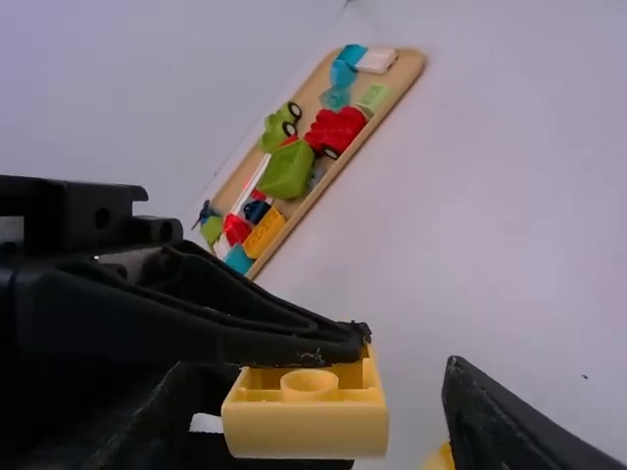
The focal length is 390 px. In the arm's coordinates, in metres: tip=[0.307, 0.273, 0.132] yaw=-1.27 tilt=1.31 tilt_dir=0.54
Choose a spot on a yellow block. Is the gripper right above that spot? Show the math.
Yellow block: pixel (306, 429)
Going straight down, the gripper lands at: (317, 380)
Gap right in the picture ≈ 0.010 m, after correcting for the viewing angle (in raw pixels, the point is left of the landing spot)
Gap up in the picture ≈ -0.017 m
Picture right, in the arm's axes = (cos(yaw), sin(yaw)) = (cos(-1.27), sin(-1.27)) = (0.296, -0.955)
Picture up, in the arm's axes = (-sin(yaw), cos(yaw)) = (0.955, 0.296)
Move = gap right × picture right + gap up × picture up = 0.010 × (0.296, -0.955) + (-0.017) × (0.955, 0.296) = (-0.013, -0.015) m
Goal = tip + move = (0.307, 0.273) + (-0.013, -0.015) = (0.294, 0.258) m
Distance to move = √((-0.013)² + (-0.015)²) = 0.01985 m
Lined up (within 0.02 m)? 0.01985 < 0.02, so yes
